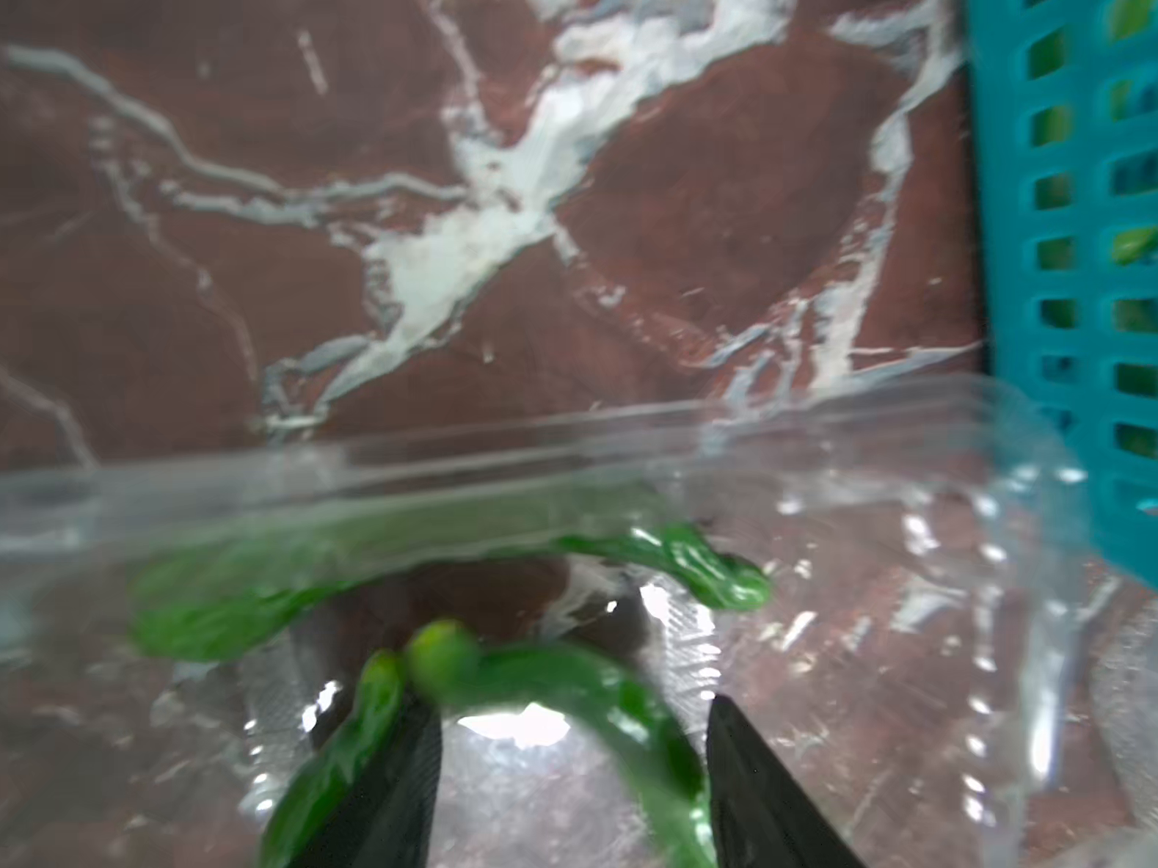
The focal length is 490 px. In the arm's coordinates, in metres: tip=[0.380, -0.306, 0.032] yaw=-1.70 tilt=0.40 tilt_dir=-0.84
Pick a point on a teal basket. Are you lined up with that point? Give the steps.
Teal basket: pixel (1122, 93)
Spot straight below the gripper: (567, 709)
Error right in the image ≈ 0.089 m
Error up in the image ≈ 0.104 m
Image right, in the arm's axes = (cos(yaw), sin(yaw)) = (cos(-1.70), sin(-1.70)) = (-0.129, -0.992)
Image up, in the arm's axes = (-sin(yaw), cos(yaw)) = (0.992, -0.129)
Move = error right × image right + error up × image up = 0.089 × (-0.129, -0.992) + 0.104 × (0.992, -0.129) = (0.092, -0.102) m
Target = tip + move = (0.380, -0.306) + (0.092, -0.102) = (0.472, -0.408) m
Distance to move = √(0.092² + (-0.102)²) = 0.137 m
Lined up (within 0.02 m)? 0.137 ≥ 0.02, so no
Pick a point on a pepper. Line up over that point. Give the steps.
Pepper: pixel (324, 781)
Spot straight below the gripper: (567, 709)
Error right in the image ≈ -0.045 m
Error up in the image ≈ -0.006 m
Image right, in the arm's axes = (cos(yaw), sin(yaw)) = (cos(-1.70), sin(-1.70)) = (-0.129, -0.992)
Image up, in the arm's axes = (-sin(yaw), cos(yaw)) = (0.992, -0.129)
Move = error right × image right + error up × image up = -0.045 × (-0.129, -0.992) + (-0.006) × (0.992, -0.129) = (0.000, 0.045) m
Target = tip + move = (0.380, -0.306) + (0.000, 0.045) = (0.380, -0.261) m
Distance to move = √(0.000² + 0.045²) = 0.045 m
Lined up before the move (within 0.02 m)? 0.045 ≥ 0.02, so no
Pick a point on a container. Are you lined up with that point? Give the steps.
Container: pixel (60, 756)
Spot straight below the gripper: (567, 709)
Error right in the image ≈ -0.089 m
Error up in the image ≈ 0.001 m
Image right, in the arm's axes = (cos(yaw), sin(yaw)) = (cos(-1.70), sin(-1.70)) = (-0.129, -0.992)
Image up, in the arm's axes = (-sin(yaw), cos(yaw)) = (0.992, -0.129)
Move = error right × image right + error up × image up = -0.089 × (-0.129, -0.992) + 0.001 × (0.992, -0.129) = (0.012, 0.088) m
Target = tip + move = (0.380, -0.306) + (0.012, 0.088) = (0.392, -0.218) m
Distance to move = √(0.012² + 0.088²) = 0.089 m
Lined up (within 0.02 m)? 0.089 ≥ 0.02, so no
